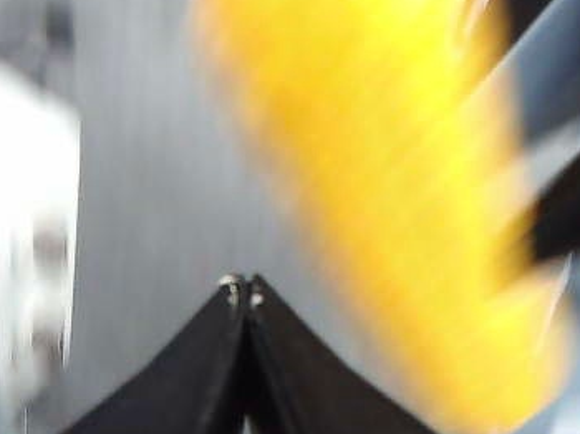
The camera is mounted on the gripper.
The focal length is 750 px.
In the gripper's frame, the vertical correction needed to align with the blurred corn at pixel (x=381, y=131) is 29 mm up.
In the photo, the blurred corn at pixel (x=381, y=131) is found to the right of the gripper.
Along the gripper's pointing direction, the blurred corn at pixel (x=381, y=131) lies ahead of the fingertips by 17 mm.
